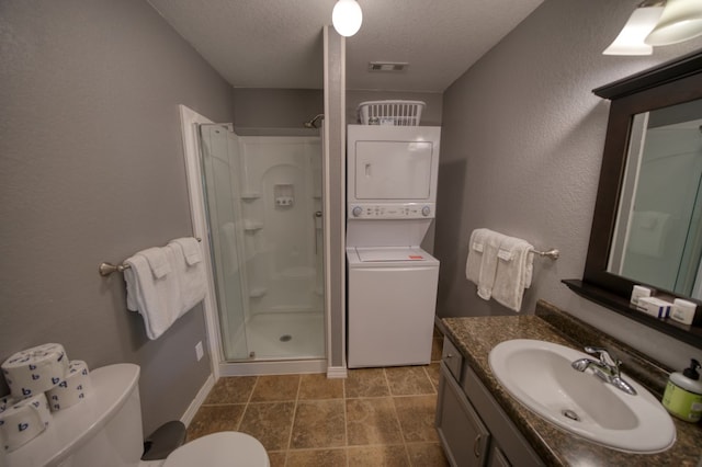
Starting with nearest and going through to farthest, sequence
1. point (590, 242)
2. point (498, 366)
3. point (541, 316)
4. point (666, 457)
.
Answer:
1. point (666, 457)
2. point (498, 366)
3. point (590, 242)
4. point (541, 316)

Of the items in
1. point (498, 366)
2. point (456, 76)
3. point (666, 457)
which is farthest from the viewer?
point (456, 76)

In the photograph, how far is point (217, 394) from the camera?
1.75 meters

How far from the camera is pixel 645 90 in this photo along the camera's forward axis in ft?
2.73

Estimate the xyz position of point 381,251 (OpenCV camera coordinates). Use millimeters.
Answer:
(263, 158, 2076)

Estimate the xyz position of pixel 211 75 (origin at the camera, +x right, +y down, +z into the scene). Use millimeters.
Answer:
(-1097, -1244, 1870)

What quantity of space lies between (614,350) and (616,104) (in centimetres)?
94

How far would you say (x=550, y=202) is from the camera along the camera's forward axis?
1228 millimetres

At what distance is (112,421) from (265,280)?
1.76 meters

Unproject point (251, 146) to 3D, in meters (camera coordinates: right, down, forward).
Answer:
(-0.96, -0.84, 2.29)

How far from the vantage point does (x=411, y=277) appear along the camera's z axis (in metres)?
1.81

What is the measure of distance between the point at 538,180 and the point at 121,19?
7.09 feet

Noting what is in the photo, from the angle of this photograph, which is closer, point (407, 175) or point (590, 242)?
point (590, 242)

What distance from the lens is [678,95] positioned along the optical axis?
76cm

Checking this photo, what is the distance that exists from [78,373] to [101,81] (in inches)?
42.7

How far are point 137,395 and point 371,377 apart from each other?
1486mm

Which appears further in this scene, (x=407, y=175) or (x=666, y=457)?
(x=407, y=175)

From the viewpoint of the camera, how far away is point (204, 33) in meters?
1.48

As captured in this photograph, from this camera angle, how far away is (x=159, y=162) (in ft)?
4.25

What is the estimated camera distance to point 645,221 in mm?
866

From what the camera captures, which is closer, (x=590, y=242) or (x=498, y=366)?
(x=498, y=366)

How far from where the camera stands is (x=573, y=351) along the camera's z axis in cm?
95

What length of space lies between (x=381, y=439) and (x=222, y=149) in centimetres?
232
